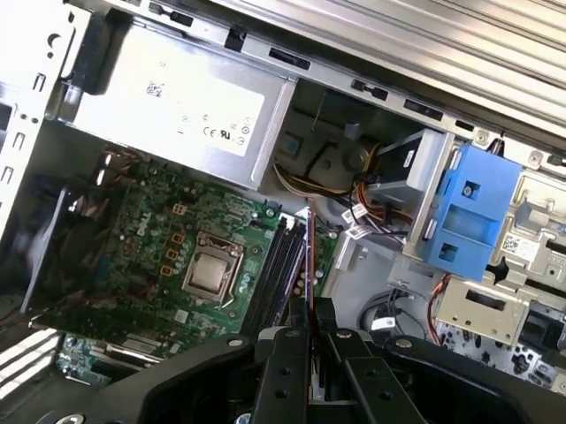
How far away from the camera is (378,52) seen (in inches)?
8.42

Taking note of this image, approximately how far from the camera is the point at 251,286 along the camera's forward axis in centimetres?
38.0

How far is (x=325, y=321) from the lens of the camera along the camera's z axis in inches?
5.37

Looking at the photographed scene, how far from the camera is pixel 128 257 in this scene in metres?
0.375

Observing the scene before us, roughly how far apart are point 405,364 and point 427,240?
14.8cm

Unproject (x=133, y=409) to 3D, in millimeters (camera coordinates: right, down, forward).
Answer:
(-33, 43, 76)

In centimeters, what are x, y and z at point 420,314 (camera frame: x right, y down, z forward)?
(15.6, 11.2, 39.7)

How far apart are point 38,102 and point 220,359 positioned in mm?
205

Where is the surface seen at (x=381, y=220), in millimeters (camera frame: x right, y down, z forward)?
(102, 5, 364)

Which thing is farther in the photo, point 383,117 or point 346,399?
point 383,117

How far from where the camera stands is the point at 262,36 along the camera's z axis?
218mm

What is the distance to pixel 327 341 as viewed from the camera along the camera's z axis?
118 mm

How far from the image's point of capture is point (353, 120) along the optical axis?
9.23 inches

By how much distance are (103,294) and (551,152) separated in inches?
16.51

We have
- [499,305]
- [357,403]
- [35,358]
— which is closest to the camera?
[357,403]

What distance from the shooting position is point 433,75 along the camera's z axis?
216 mm

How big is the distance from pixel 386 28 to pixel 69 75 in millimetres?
196

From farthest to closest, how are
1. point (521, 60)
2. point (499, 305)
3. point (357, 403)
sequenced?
point (499, 305) → point (521, 60) → point (357, 403)

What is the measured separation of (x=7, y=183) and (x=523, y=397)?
269 mm

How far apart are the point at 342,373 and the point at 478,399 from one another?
0.034 metres

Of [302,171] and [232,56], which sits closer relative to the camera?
[232,56]

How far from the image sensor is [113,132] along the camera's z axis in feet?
0.750

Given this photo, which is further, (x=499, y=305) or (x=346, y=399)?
(x=499, y=305)
